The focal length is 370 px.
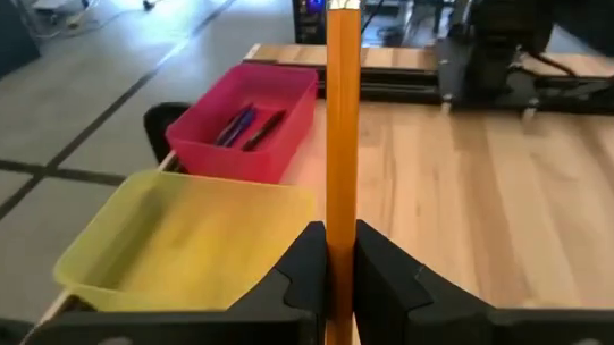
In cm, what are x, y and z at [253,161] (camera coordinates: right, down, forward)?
(-5.4, -1.1, 37.3)

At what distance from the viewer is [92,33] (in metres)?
3.01

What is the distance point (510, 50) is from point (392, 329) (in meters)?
0.51

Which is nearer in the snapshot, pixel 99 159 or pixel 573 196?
pixel 573 196

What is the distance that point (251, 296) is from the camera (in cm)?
6.3

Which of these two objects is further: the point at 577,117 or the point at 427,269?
the point at 577,117

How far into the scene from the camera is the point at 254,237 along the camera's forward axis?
1.209 ft

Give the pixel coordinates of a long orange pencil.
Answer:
(339, 114)

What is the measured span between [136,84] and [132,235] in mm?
2245

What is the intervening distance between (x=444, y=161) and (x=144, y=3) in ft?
12.17

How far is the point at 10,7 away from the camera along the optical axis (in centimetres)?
247.6

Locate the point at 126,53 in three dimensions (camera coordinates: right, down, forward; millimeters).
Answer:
(-1325, -869, 2662)

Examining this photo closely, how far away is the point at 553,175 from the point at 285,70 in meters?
0.35

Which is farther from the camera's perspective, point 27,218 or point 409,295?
point 27,218

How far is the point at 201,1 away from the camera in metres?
3.38

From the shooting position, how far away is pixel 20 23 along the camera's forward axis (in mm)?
2556

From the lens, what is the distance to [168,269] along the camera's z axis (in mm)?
345

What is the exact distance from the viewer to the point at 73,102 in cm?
220.2
